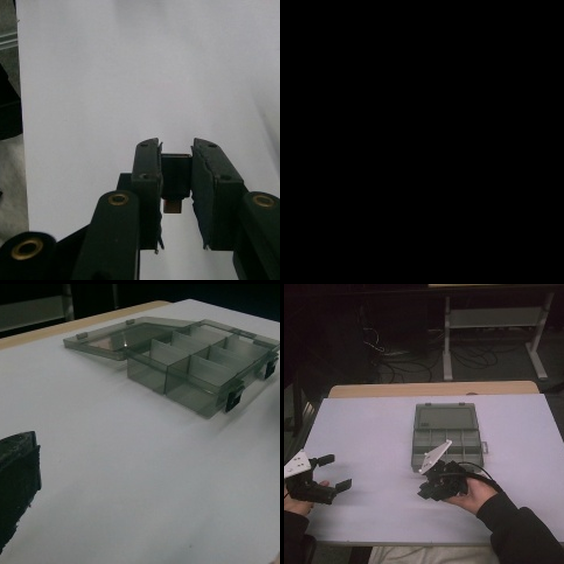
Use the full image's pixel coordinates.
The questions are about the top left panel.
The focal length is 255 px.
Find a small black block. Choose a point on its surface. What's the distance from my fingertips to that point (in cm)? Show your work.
Where the fingertips would meet: pixel (170, 154), depth ≈ 11.2 cm
Small black block: pixel (175, 175), depth ≈ 9.1 cm
Forward = object depth - fingertip depth = 9.1 - 11.2 = -2.1 cm
Right of the fingertips ≈ 0.0 cm
Down from the fingertips ≈ 0.6 cm
Total distance = √(forward² + right² + down²) = √((-2.1)² + 0.0² + 0.6²) = 2.2 cm
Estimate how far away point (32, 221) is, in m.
0.165
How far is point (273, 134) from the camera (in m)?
0.172
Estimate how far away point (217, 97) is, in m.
0.185
